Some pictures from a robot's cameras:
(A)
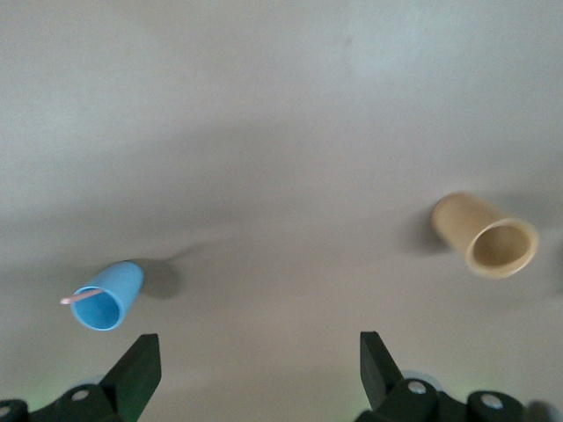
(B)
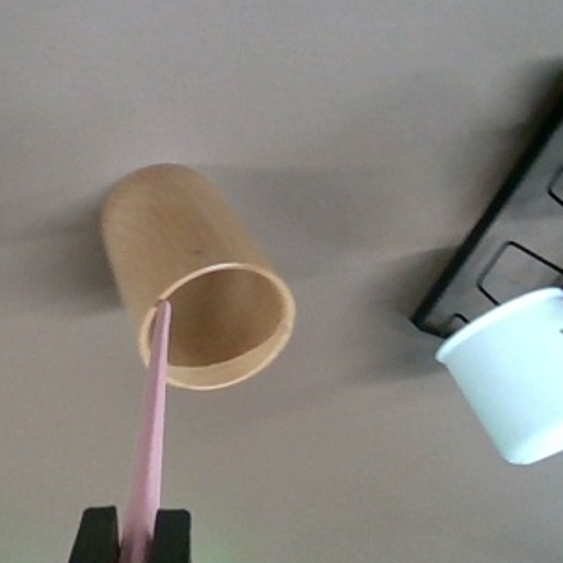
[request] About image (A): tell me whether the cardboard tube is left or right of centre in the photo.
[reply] right
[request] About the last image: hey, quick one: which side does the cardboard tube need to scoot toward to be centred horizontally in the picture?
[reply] right
